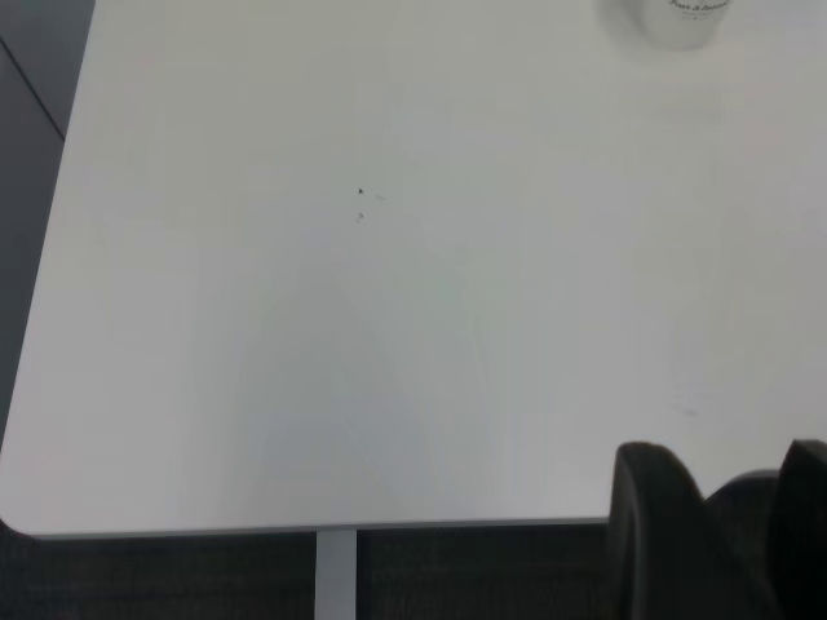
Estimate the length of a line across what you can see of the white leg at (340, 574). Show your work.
Actual size ≈ 5.8 cm
Endpoints: (315, 574), (355, 574)
Apparent size = 355 − 315 = 40 px
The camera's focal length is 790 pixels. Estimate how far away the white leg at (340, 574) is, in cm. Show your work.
Depth = focal length × actual size ÷ apparent size = 790 × 5.8 ÷ 40 = 114.5 cm
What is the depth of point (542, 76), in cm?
60.9
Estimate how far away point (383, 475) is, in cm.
47.0
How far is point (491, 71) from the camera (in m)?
0.61
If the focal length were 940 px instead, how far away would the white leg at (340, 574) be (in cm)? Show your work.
Depth = focal length × actual size ÷ apparent size = 940 × 5.8 ÷ 40 = 136.3 cm
